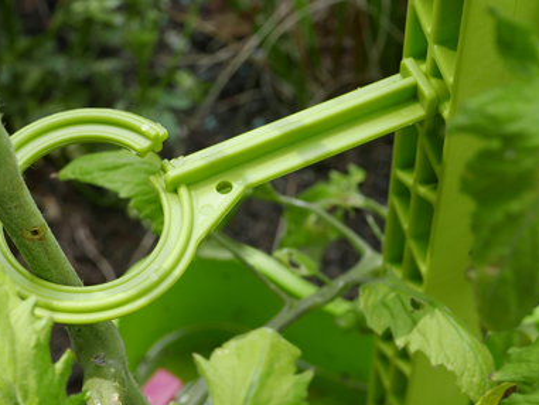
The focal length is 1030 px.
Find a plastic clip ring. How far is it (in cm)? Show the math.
Location: (111, 291)
Edge pixels: (60, 115), (116, 316)
Size in pixels = sqrt((116 - 60)^2 + (316 - 115)^2) = 209 px
True size: about 5.3 cm
Distance from the camera = focal length * true size / size in pixels = 1030 * 5.3 / 209 = 26.1 cm
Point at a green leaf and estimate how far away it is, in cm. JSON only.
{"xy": [13, 383], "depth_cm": 25.2}
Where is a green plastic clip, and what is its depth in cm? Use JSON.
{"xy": [193, 183], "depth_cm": 27.7}
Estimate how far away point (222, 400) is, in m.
0.250
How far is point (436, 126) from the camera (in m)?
0.304
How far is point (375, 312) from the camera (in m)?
0.311
